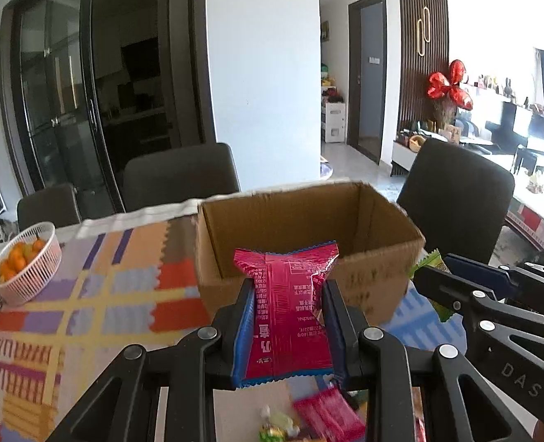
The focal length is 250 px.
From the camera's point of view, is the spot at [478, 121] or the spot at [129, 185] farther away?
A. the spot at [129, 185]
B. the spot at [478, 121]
B
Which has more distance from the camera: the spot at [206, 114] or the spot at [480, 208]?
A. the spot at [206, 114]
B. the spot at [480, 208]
A
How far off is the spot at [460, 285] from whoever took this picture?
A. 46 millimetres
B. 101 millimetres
B
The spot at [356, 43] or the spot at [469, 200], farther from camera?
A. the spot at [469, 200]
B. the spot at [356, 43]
B
